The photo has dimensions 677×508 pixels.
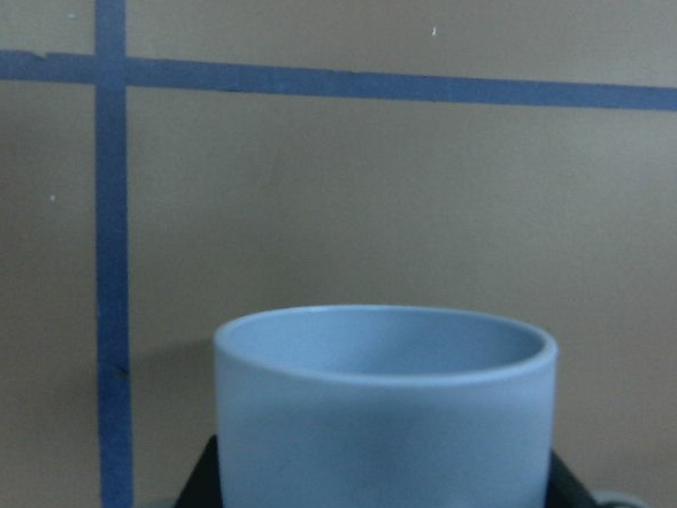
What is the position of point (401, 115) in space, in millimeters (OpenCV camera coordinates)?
(24, -53, 204)

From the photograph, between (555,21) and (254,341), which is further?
(555,21)

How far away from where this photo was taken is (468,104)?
0.210 m

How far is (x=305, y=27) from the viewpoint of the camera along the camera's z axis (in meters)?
0.197

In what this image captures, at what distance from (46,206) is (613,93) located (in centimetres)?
22.3

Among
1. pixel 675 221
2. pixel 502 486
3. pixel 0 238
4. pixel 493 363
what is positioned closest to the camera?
pixel 502 486

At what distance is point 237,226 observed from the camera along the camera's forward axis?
188mm

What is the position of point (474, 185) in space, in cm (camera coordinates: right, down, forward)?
(5.3, -2.7, 20.9)

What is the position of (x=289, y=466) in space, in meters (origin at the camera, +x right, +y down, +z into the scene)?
(-0.012, 0.049, 0.124)

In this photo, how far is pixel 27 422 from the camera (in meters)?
0.170

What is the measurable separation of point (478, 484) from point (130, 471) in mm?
116

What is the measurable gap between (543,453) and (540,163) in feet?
0.402

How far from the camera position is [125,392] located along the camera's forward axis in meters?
0.177

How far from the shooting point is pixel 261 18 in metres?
0.194

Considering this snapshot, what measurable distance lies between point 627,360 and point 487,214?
85mm

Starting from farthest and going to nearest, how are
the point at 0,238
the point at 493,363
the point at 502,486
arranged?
the point at 493,363 → the point at 0,238 → the point at 502,486

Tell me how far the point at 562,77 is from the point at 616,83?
26 millimetres

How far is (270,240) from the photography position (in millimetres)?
190

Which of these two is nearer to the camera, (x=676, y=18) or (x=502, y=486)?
(x=502, y=486)

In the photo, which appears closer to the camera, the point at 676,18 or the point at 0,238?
the point at 0,238

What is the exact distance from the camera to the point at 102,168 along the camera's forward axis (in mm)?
179

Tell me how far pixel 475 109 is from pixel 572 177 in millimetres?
49

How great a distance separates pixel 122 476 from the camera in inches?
6.90
